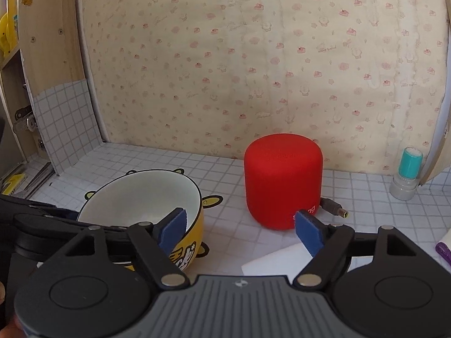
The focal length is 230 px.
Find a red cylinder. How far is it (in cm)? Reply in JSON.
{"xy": [284, 179], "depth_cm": 19.3}
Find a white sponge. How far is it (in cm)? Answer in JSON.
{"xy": [273, 261], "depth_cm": 18.4}
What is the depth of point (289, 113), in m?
0.298
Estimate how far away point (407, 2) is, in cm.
16.8
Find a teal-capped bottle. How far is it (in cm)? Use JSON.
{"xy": [408, 172], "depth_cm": 23.2}
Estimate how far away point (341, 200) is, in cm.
26.3
